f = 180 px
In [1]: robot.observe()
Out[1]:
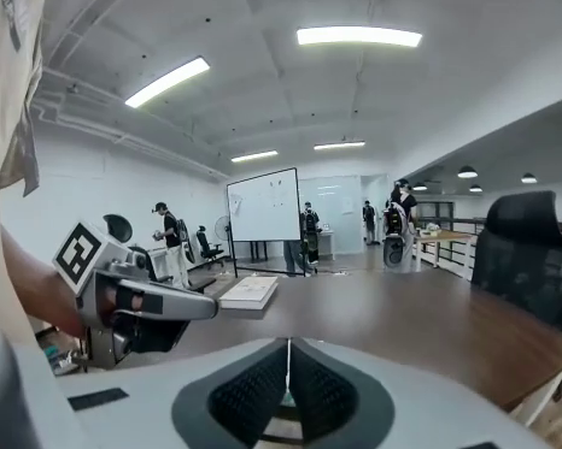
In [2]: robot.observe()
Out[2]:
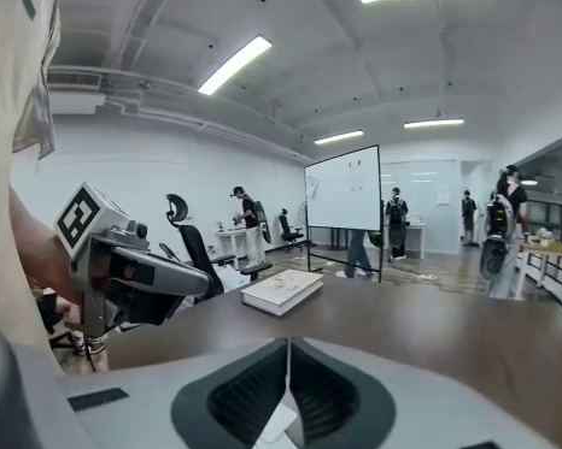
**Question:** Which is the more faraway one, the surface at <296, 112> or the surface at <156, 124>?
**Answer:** surface at <296, 112>

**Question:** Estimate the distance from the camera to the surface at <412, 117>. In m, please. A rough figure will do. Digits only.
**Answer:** 3.8

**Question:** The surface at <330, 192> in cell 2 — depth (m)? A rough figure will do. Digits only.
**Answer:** 2.3

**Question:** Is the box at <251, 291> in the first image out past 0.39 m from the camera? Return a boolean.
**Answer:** true

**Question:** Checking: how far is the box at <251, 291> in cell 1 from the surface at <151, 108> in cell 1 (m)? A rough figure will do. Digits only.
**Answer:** 4.4

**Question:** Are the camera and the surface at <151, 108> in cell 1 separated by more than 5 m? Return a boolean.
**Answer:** false

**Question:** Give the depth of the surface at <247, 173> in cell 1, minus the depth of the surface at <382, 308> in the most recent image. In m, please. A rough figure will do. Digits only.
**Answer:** 5.4

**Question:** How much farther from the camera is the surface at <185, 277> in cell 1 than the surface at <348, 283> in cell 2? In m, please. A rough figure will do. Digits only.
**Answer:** 2.7

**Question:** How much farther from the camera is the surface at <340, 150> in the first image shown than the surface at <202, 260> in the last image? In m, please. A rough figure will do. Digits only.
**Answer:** 4.1

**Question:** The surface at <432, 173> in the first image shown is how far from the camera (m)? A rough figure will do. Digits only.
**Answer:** 4.5

